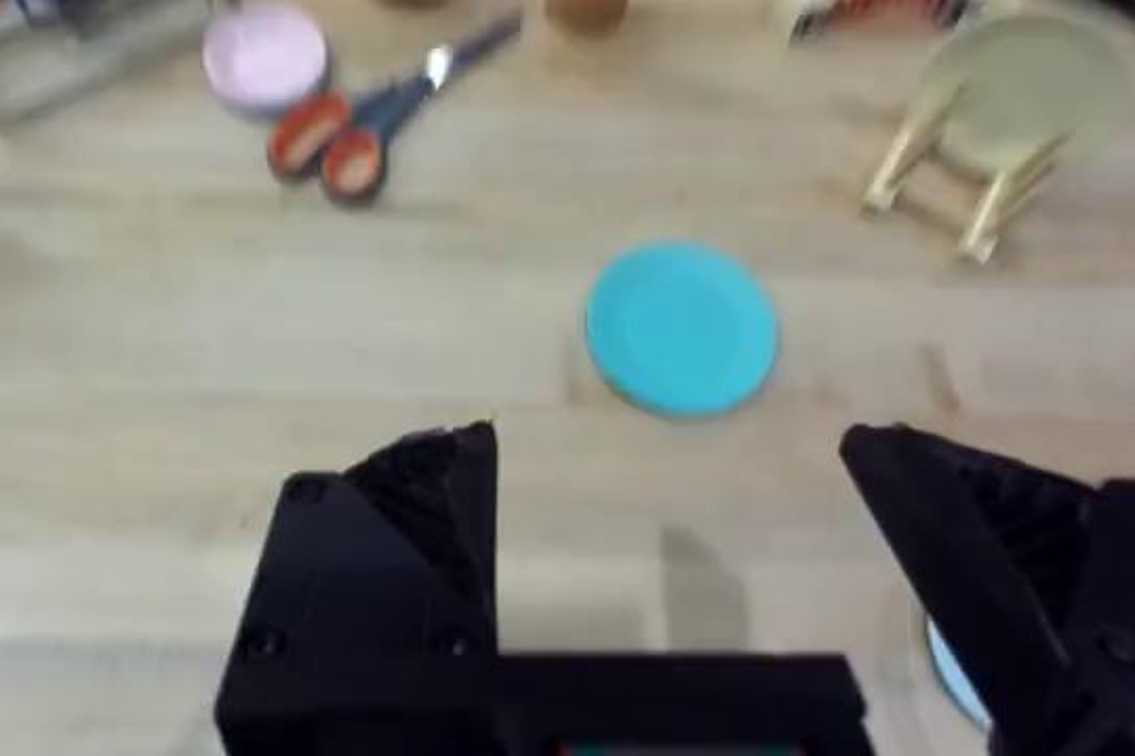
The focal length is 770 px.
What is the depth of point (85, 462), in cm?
42.5
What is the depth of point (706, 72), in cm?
54.4
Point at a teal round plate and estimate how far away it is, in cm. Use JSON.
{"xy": [683, 327], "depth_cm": 46.6}
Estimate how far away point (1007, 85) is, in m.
0.464
